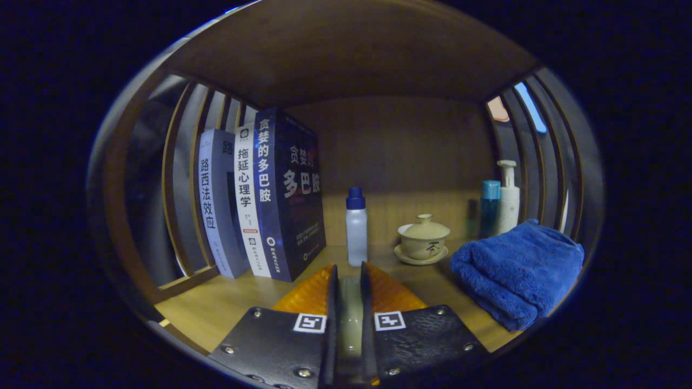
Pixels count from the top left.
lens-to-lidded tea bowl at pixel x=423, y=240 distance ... 22.0 centimeters
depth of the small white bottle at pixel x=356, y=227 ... 24.3 centimeters
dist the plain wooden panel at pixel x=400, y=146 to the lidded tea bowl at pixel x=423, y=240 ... 21.2 centimeters
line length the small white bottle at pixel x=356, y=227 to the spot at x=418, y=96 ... 34.1 centimeters
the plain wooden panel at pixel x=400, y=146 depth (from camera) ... 32.2 centimeters
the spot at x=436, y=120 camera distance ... 30.4 centimeters
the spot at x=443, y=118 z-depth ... 30.1 centimeters
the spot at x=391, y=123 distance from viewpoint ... 31.8 centimeters
